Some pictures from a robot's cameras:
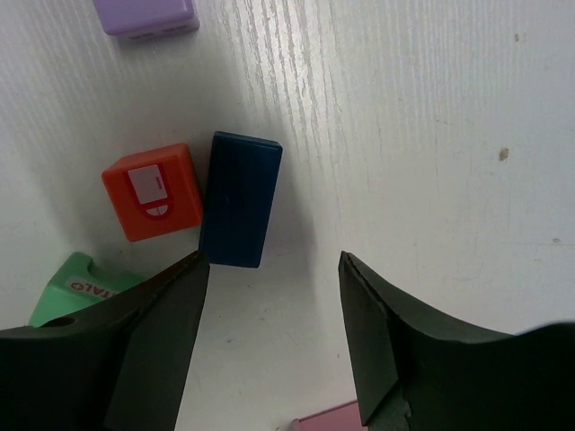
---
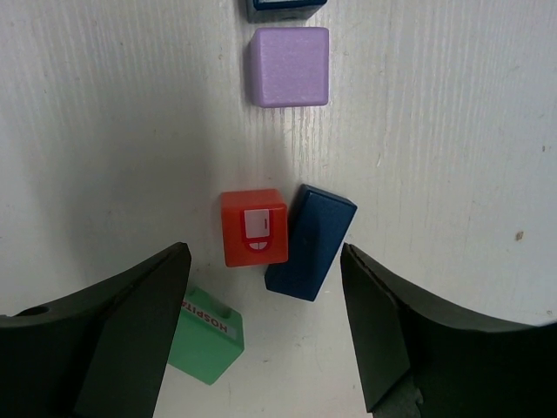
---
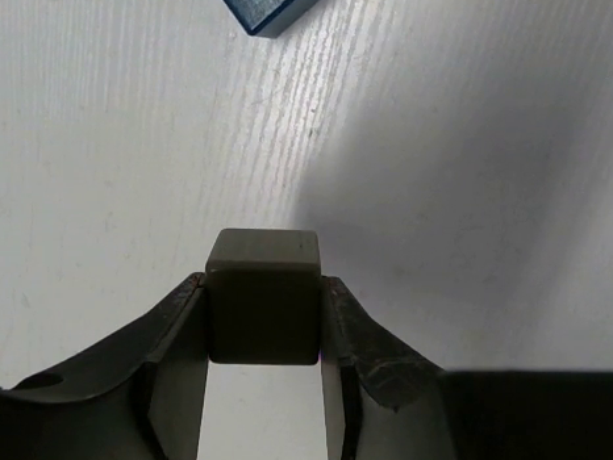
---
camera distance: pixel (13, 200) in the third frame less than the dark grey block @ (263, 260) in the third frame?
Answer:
No.
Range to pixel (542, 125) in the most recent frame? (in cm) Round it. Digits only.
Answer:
19
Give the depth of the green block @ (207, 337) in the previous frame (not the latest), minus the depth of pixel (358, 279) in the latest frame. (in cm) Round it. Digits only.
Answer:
-5
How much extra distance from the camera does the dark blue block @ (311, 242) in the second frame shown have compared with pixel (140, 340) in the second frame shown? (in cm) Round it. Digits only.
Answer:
8
